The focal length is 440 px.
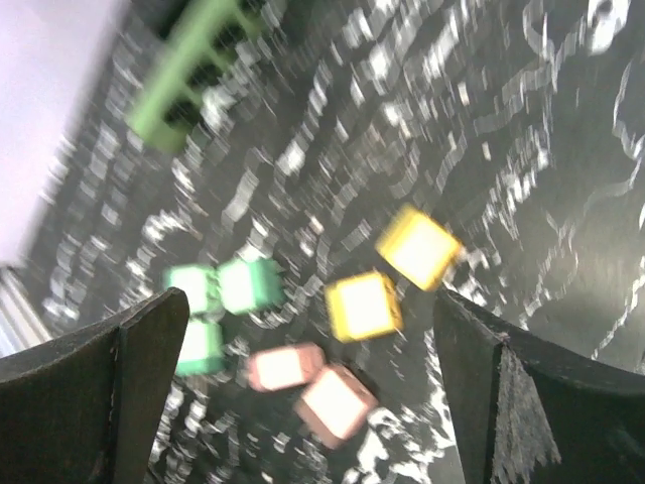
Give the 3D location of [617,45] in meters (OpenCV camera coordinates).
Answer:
(0.188, -0.125, 0.274)

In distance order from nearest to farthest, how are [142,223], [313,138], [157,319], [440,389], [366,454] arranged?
[157,319] < [440,389] < [366,454] < [313,138] < [142,223]

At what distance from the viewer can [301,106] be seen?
405 mm

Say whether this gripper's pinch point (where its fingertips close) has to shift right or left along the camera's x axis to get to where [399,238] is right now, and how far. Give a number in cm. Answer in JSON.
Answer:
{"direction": "right", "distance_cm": 5.9}

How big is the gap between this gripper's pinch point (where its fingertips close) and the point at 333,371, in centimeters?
19.2

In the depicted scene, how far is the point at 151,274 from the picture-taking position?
1.602 feet

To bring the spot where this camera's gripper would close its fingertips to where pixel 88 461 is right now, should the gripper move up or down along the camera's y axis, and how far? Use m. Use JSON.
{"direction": "down", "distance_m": 0.026}

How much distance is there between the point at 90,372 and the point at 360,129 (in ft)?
1.03

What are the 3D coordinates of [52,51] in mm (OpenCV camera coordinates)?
(-361, -254, 588)

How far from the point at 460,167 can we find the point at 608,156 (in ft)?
0.30

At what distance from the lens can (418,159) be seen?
33.6cm

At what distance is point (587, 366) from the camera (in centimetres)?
7.9

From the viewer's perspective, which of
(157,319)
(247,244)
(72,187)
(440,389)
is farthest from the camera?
(72,187)

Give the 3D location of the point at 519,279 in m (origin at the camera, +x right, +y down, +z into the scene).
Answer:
(0.131, 0.025, 0.287)

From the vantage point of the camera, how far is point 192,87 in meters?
0.44

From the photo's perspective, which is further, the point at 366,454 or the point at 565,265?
the point at 366,454

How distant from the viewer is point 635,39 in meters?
0.27

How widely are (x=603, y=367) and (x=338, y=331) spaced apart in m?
0.25

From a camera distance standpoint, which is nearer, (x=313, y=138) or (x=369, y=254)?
(x=369, y=254)

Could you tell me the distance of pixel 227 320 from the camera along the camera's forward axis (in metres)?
0.42

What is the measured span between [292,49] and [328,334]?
269 mm

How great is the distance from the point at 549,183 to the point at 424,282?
0.345 feet

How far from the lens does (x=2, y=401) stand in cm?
6.6

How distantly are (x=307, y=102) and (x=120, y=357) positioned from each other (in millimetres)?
339

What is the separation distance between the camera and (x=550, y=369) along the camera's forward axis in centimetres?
7.6

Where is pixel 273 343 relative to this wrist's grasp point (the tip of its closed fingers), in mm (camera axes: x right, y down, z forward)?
(-38, 70, 237)

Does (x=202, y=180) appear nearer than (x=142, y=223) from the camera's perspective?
Yes
